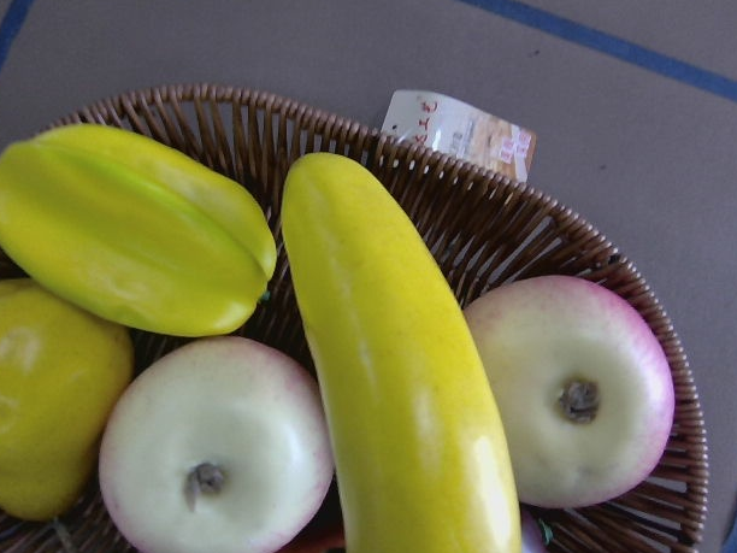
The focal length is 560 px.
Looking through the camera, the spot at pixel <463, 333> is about 13.0 cm away.
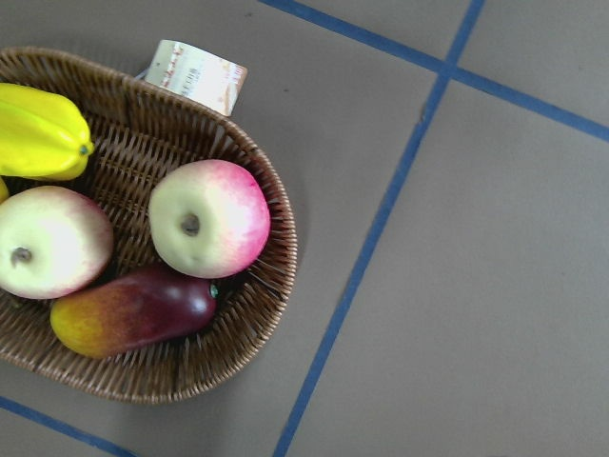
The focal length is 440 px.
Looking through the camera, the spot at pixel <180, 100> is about 30.4 cm away.
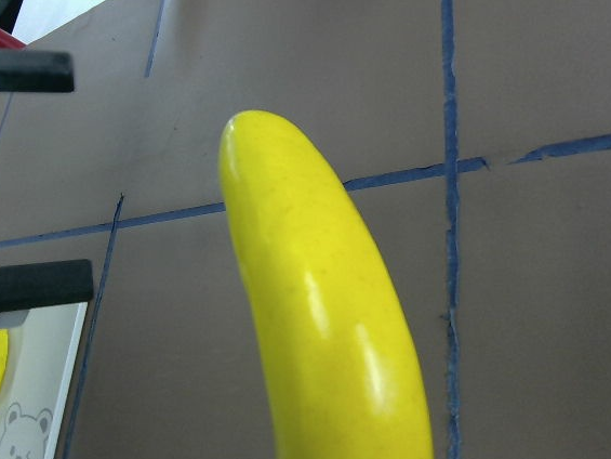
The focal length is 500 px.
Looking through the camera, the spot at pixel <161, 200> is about 55.2 cm away.
